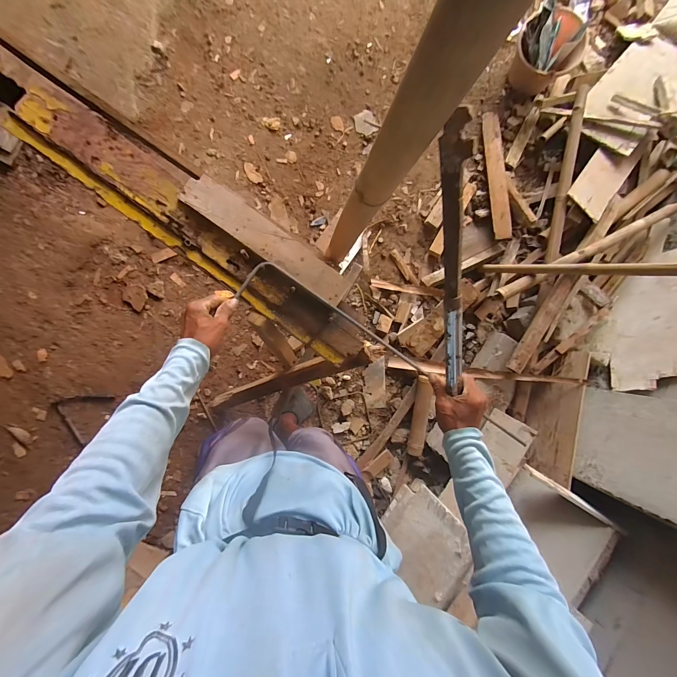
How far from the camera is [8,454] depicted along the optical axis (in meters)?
1.24

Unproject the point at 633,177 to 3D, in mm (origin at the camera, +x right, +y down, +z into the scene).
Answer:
(1334, -728, 1439)

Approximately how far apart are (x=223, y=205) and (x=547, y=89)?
177.2 cm

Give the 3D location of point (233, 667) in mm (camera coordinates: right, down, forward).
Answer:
(-62, 195, 189)

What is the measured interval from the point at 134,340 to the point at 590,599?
6.273 feet

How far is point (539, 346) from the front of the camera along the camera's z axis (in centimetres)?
130.7

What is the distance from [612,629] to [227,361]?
5.359ft

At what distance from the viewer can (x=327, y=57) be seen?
1385mm

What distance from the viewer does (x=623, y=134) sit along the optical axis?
52.37 inches

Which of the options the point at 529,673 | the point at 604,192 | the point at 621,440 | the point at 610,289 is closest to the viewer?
the point at 529,673

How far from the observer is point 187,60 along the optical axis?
1.28 metres

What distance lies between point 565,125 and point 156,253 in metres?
1.86

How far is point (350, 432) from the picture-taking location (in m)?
1.40

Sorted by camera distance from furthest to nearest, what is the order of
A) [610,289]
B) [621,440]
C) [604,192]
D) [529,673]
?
[610,289], [604,192], [621,440], [529,673]

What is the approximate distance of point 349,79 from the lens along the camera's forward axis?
54.89 inches

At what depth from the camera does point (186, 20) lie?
1.25 metres

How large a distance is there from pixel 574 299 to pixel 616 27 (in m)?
1.42

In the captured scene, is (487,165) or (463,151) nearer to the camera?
(463,151)

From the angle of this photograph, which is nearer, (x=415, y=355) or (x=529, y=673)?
(x=529, y=673)

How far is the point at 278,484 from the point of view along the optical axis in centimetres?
48.7

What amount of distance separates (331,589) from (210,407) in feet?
3.89

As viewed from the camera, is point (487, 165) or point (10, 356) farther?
point (487, 165)

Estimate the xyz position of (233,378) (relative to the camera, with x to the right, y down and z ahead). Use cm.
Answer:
(-44.1, 16.7, 134.0)
